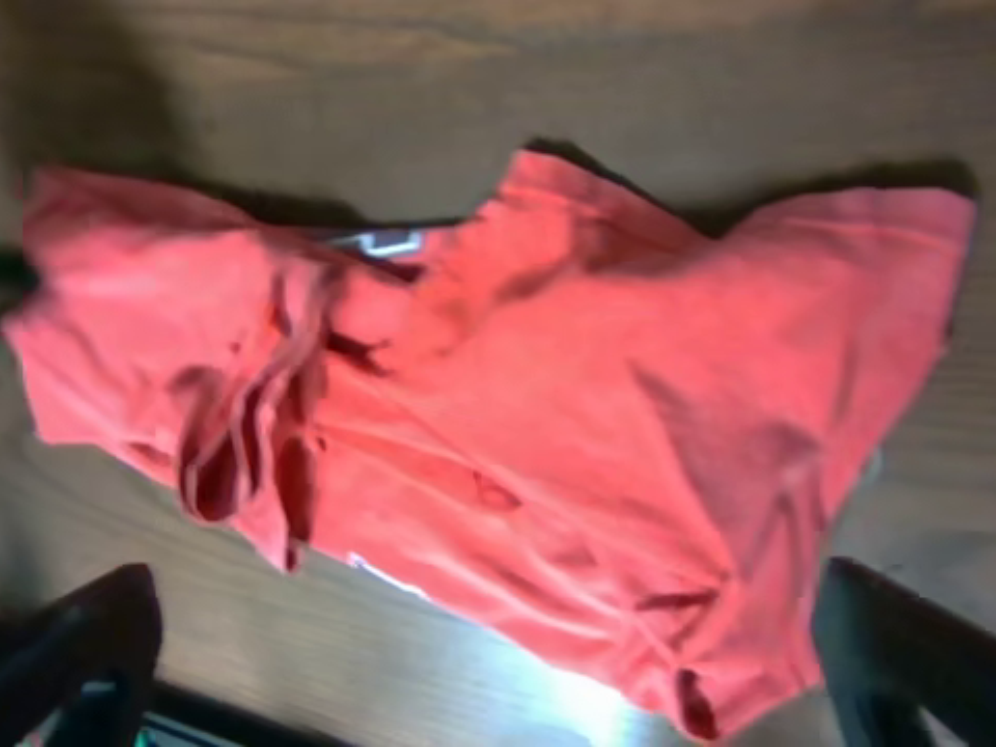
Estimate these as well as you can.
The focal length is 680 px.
> From the tips of the fingers, how far is it to the cloth at (563, 424)?
(A) 317 mm (B) 594 mm (C) 169 mm
C
